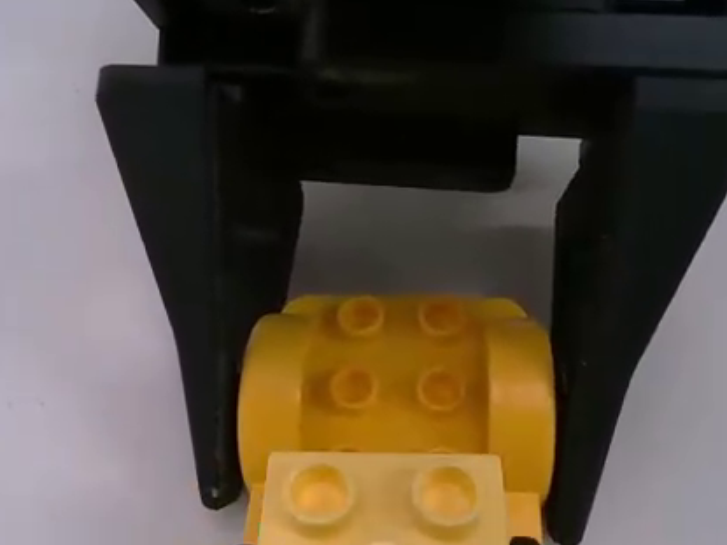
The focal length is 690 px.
[INFO] the surface at (333, 6) compared to the surface at (72, 30), nearer: the surface at (333, 6)
[INFO] distance the surface at (72, 30) to the surface at (49, 93): 32 mm
[INFO] the surface at (585, 23) camera range: 100 mm
[INFO] nearest pick (the surface at (49, 93), the surface at (344, 251)): the surface at (344, 251)
[INFO] distance from camera to the surface at (48, 216): 192 mm
[INFO] depth to the surface at (463, 423): 110 mm
